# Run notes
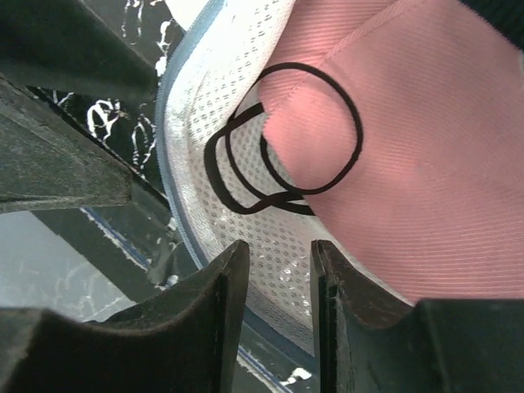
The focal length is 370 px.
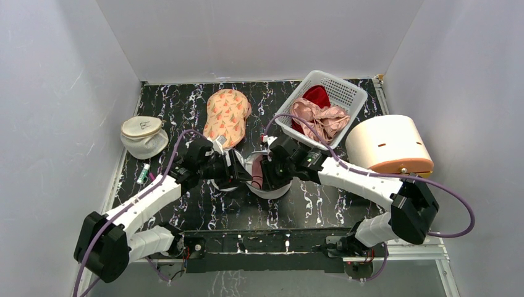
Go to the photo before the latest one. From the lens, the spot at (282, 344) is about 0.142 metres away.
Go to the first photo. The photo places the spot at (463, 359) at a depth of 0.033 metres.
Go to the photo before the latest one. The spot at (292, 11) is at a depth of 0.140 metres.
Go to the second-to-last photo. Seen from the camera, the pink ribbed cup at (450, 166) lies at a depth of 0.128 metres.
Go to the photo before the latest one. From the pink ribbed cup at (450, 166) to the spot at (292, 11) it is 0.082 metres.
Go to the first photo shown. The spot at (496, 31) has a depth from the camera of 0.115 metres.
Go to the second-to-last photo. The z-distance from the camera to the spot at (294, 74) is 0.156 metres.
